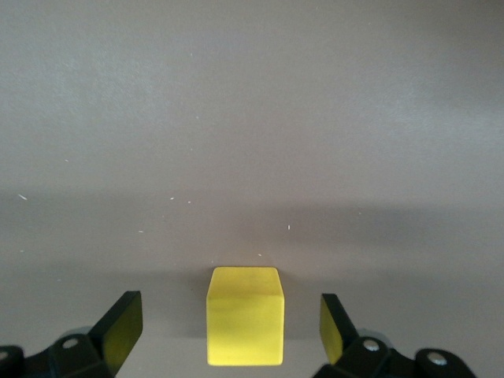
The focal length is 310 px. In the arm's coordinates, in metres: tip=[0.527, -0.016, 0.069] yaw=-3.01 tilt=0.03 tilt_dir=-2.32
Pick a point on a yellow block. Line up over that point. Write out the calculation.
Yellow block: at (246, 301)
Spot straight below the gripper: (237, 258)
Gap right in the picture ≈ 0.007 m
Gap up in the picture ≈ -0.010 m
Picture right, in the arm's axes = (cos(yaw), sin(yaw)) = (cos(-3.01), sin(-3.01)) = (-0.991, -0.131)
Picture up, in the arm's axes = (-sin(yaw), cos(yaw)) = (0.131, -0.991)
Move = gap right × picture right + gap up × picture up = 0.007 × (-0.991, -0.131) + (-0.010) × (0.131, -0.991) = (-0.008, 0.009) m
Goal = tip + move = (0.527, -0.016) + (-0.008, 0.009) = (0.519, -0.007) m
Length of the move = √((-0.008)² + 0.009²) = 0.012 m
Lined up before the move (within 0.02 m)? 0.012 < 0.02, so yes
